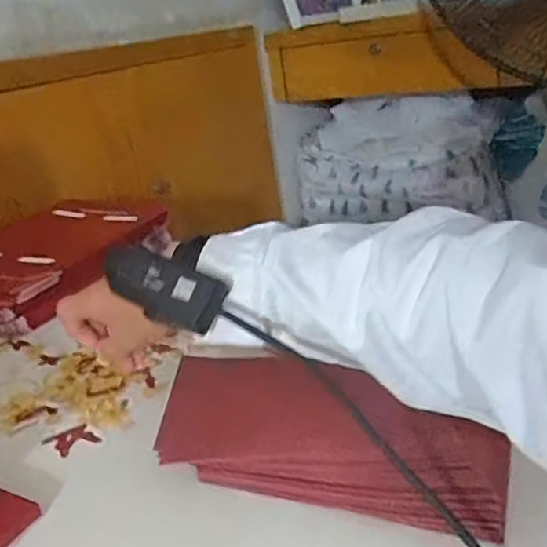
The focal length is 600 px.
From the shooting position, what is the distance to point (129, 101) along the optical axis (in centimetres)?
106.5

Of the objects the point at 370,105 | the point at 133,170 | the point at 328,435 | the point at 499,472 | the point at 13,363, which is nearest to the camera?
the point at 499,472

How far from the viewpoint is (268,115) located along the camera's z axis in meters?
1.513

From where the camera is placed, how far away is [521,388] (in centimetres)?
26.4

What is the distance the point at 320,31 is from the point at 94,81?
58.3 centimetres

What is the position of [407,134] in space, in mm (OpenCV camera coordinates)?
(318, -330, 1404)

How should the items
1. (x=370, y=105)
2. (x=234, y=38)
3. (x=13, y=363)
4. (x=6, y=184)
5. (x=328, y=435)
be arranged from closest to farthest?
(x=328, y=435) < (x=13, y=363) < (x=6, y=184) < (x=234, y=38) < (x=370, y=105)

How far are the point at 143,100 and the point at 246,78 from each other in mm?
376

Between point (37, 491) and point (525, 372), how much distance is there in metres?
0.307

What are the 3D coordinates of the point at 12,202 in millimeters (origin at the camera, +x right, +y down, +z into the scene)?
(-367, -102, 846)

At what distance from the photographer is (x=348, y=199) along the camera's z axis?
1450 mm

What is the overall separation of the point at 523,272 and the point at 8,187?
766 millimetres

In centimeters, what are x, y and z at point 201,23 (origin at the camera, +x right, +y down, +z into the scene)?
(-15.3, -52.9, 123.7)

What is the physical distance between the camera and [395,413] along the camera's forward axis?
0.360m

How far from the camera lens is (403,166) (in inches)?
52.89

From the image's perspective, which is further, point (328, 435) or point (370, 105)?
point (370, 105)

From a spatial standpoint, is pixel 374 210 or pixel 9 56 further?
pixel 374 210

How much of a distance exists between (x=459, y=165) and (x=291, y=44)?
1.568 feet

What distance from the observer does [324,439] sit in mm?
368

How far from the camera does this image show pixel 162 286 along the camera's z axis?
343mm

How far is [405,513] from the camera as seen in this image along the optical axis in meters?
0.340

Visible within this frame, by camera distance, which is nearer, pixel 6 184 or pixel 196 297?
pixel 196 297

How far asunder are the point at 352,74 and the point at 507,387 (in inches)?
48.42
